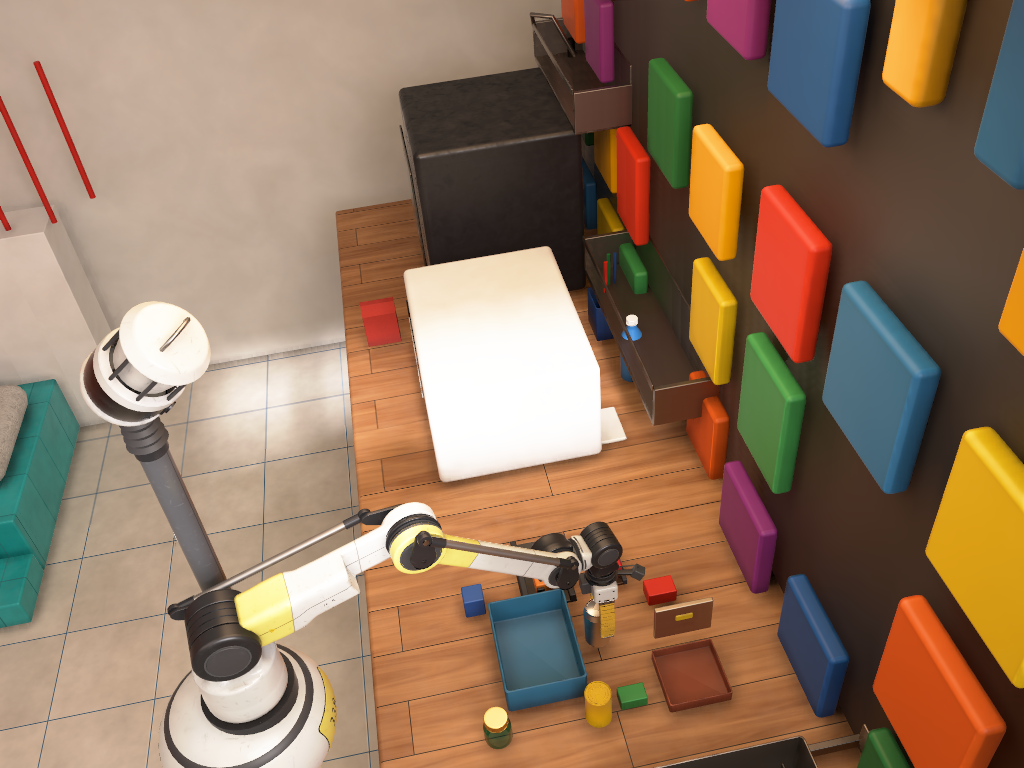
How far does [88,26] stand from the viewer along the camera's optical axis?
11.616 feet

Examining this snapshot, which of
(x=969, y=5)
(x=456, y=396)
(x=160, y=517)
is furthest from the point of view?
(x=160, y=517)

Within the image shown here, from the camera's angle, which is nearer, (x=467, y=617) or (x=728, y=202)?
(x=728, y=202)

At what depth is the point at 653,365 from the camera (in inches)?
104.30

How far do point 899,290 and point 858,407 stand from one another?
0.696ft

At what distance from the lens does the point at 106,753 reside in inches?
121.68

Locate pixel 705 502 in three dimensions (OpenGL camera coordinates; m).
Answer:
(0.508, -0.311, -2.461)

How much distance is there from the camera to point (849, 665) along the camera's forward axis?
1909 millimetres

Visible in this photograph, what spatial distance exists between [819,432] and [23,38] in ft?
10.75

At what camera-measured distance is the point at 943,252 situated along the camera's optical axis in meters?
1.31

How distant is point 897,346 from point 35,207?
3610 millimetres

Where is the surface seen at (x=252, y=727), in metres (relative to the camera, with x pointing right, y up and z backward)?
(-0.471, -0.624, -1.702)

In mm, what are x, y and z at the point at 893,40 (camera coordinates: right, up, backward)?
(509, 458, -1250)

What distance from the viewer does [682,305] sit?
8.583 ft

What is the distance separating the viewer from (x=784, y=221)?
1.70 metres

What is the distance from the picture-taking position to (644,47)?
255.1cm

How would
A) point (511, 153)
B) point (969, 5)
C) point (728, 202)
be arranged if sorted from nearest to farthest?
1. point (969, 5)
2. point (728, 202)
3. point (511, 153)

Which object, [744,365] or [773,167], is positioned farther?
[744,365]

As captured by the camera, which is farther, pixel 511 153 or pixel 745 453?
pixel 511 153

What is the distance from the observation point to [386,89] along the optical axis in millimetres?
3904

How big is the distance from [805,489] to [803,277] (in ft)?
1.73

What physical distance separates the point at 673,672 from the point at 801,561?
0.38 metres

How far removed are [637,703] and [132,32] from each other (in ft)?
10.12
